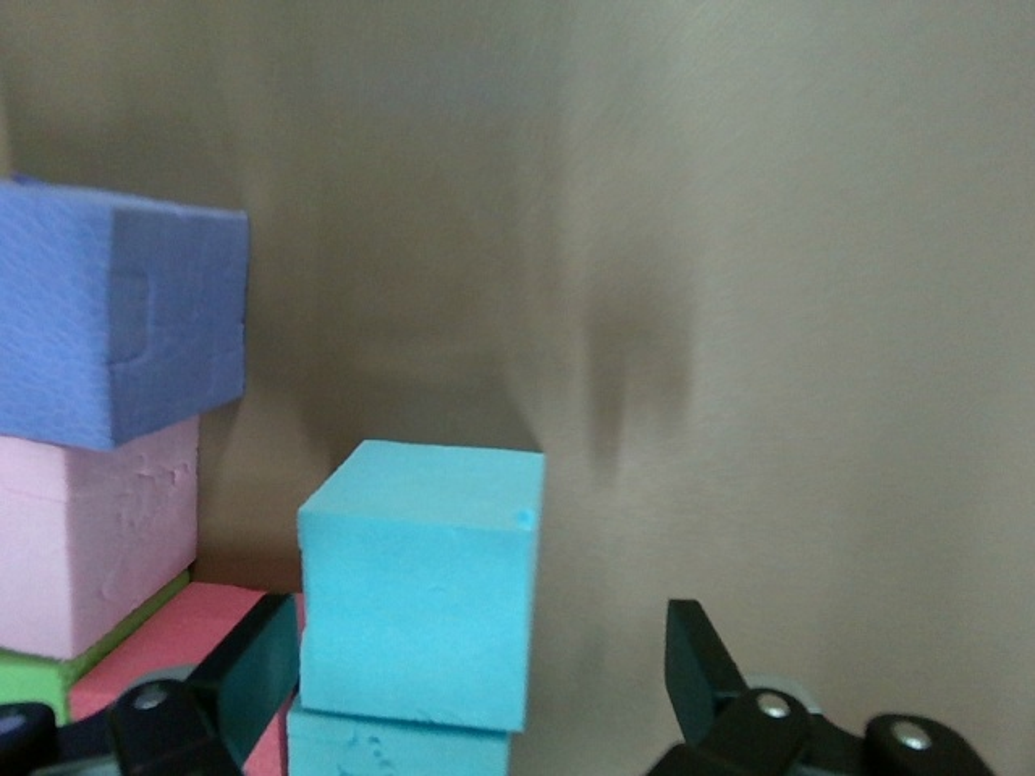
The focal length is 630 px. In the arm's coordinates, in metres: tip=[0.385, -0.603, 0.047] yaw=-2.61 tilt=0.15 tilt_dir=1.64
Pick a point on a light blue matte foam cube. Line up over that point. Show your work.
Light blue matte foam cube: at (329, 744)
Spot straight below the gripper: (483, 631)
Gap right in the image ~ -0.039 m
Gap up in the image ~ -0.023 m
Image right, in the arm's axes = (cos(yaw), sin(yaw)) = (cos(-2.61), sin(-2.61)) = (-0.862, -0.507)
Image up, in the arm's axes = (-sin(yaw), cos(yaw)) = (0.507, -0.862)
Move = gap right * image right + gap up * image up = -0.039 * (-0.862, -0.507) + (-0.023) * (0.507, -0.862) = (0.022, 0.040) m
Goal = tip + move = (0.385, -0.603) + (0.022, 0.040) = (0.407, -0.563) m
Distance to move = sqrt(0.022**2 + 0.040**2) = 0.046 m
Lined up before the move (within 0.02 m)? 0.046 >= 0.02, so no
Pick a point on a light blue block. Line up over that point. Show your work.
Light blue block: at (418, 534)
Spot straight below the gripper: (483, 631)
Gap right in the image ~ -0.012 m
Gap up in the image ~ 0.034 m
Image right, in the arm's axes = (cos(yaw), sin(yaw)) = (cos(-2.61), sin(-2.61)) = (-0.862, -0.507)
Image up, in the arm's axes = (-sin(yaw), cos(yaw)) = (0.507, -0.862)
Move = gap right * image right + gap up * image up = -0.012 * (-0.862, -0.507) + 0.034 * (0.507, -0.862) = (0.028, -0.023) m
Goal = tip + move = (0.385, -0.603) + (0.028, -0.023) = (0.413, -0.626) m
Distance to move = sqrt(0.028**2 + (-0.023)**2) = 0.036 m
Lined up before the move (within 0.02 m)? 0.036 >= 0.02, so no
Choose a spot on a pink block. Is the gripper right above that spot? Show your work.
Pink block: at (99, 526)
Spot straight below the gripper: (483, 631)
Gap right in the image ~ -0.106 m
Gap up in the image ~ 0.027 m
Image right, in the arm's axes = (cos(yaw), sin(yaw)) = (cos(-2.61), sin(-2.61)) = (-0.862, -0.507)
Image up, in the arm's axes = (-sin(yaw), cos(yaw)) = (0.507, -0.862)
Move = gap right * image right + gap up * image up = -0.106 * (-0.862, -0.507) + 0.027 * (0.507, -0.862) = (0.105, 0.030) m
Goal = tip + move = (0.385, -0.603) + (0.105, 0.030) = (0.490, -0.573) m
Distance to move = sqrt(0.105**2 + 0.030**2) = 0.109 m
Lined up (within 0.02 m)? 0.109 >= 0.02, so no
